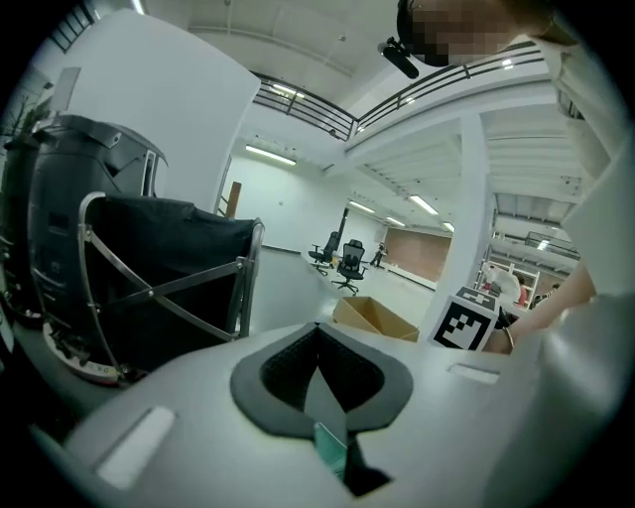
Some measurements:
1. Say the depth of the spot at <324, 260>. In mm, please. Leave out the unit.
3764
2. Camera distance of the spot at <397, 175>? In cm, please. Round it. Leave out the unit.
307
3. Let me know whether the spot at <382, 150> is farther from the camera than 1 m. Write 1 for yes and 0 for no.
1
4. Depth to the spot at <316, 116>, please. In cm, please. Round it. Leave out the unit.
267
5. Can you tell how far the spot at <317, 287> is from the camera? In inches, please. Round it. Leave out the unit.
90
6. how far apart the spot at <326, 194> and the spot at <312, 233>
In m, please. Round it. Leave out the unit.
1.21
